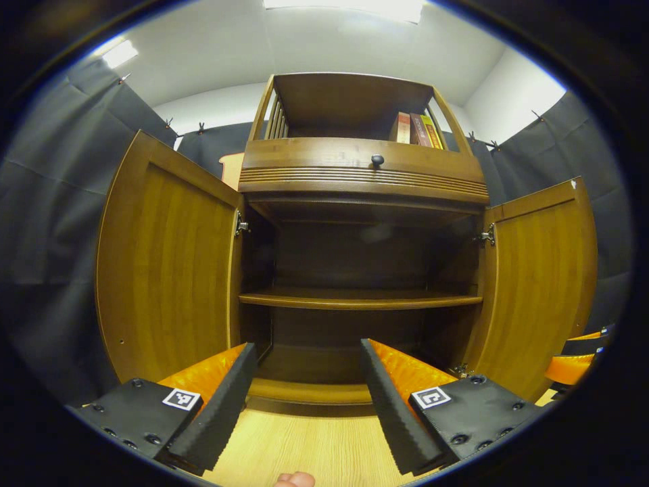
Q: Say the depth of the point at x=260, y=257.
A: 546mm.
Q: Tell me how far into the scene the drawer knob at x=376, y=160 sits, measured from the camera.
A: 400mm.
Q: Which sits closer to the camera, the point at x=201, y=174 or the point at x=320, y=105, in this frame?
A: The point at x=201, y=174.
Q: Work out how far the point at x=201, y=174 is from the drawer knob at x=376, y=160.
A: 323mm.
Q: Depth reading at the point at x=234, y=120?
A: 1065mm.
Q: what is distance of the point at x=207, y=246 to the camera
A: 306mm.
